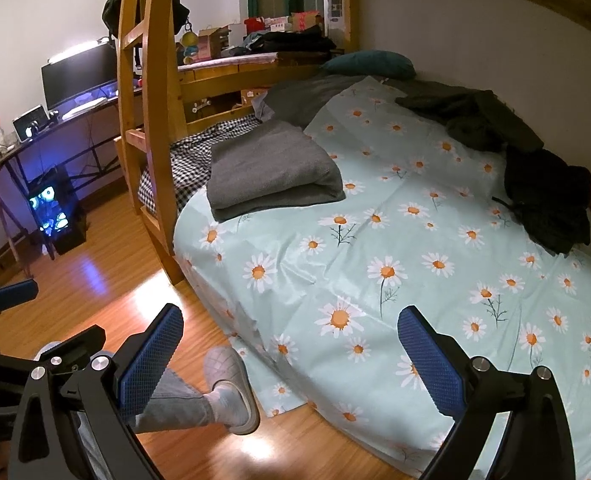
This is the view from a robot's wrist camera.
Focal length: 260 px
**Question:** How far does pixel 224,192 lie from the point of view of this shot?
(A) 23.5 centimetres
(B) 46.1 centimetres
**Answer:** B

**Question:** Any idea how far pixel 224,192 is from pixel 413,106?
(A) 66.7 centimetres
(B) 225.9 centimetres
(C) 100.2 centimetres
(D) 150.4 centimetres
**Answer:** A

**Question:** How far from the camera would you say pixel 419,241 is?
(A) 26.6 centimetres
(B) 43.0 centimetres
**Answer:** B

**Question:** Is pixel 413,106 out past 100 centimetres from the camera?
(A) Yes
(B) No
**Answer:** B

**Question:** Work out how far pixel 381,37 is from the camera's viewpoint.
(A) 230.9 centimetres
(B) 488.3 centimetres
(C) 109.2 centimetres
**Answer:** C

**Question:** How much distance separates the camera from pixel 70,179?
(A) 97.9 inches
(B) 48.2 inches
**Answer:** B

